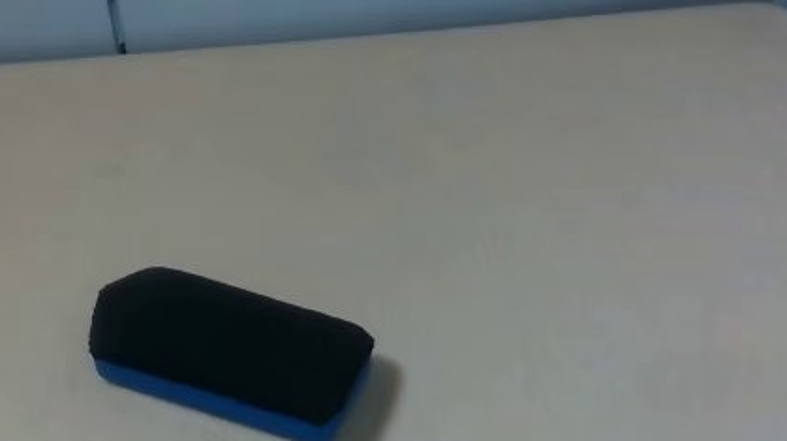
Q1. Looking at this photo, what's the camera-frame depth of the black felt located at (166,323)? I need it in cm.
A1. ~48.3 centimetres

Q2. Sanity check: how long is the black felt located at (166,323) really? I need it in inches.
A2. ~4.6 inches

